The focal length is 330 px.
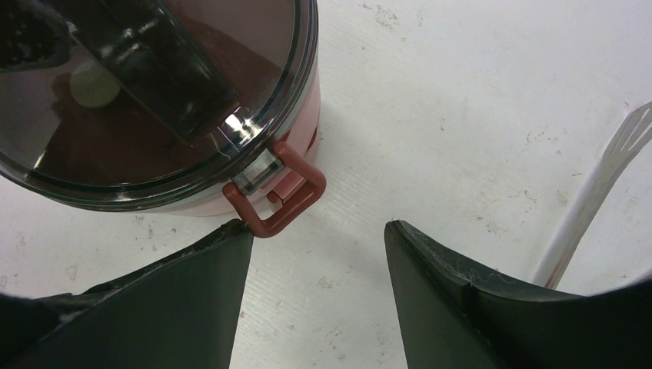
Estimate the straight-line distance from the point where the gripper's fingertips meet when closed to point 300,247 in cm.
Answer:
14.7

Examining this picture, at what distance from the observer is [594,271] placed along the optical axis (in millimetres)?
285

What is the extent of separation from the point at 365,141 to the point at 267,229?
0.181 metres

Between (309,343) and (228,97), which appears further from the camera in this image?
(309,343)

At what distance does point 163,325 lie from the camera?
6.9 cm

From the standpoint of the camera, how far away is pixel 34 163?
0.121 m

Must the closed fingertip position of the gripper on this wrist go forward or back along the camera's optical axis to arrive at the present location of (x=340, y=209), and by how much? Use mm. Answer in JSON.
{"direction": "forward", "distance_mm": 145}

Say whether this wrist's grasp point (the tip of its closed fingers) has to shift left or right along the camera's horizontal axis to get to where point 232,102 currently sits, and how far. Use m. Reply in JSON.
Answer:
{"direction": "left", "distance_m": 0.029}

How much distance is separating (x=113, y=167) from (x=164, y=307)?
7.6cm

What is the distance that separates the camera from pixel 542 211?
292 mm

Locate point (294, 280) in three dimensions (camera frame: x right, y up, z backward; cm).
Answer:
(-2.5, -8.3, -28.7)

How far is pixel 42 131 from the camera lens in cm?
12.6

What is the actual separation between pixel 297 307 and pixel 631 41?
39.4cm

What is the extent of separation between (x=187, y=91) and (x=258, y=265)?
0.681 feet

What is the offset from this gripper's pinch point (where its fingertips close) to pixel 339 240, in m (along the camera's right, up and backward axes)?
(0.017, -0.031, -0.141)

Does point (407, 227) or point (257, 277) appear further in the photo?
point (257, 277)

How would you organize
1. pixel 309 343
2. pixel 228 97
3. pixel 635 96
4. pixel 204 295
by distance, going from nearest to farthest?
1. pixel 204 295
2. pixel 228 97
3. pixel 309 343
4. pixel 635 96

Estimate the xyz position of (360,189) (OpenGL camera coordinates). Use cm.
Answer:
(3.2, -0.5, -29.6)

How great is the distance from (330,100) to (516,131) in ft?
0.561

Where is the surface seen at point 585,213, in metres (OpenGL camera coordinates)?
(0.232, -0.026, -0.291)

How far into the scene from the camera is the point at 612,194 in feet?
0.962

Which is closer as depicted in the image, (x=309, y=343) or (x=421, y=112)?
(x=309, y=343)

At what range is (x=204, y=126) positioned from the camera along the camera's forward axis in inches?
4.51

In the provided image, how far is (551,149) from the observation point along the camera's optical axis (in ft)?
0.981

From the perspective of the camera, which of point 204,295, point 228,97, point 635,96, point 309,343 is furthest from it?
point 635,96

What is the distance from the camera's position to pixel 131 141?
0.411 feet

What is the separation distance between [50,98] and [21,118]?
0.040ft
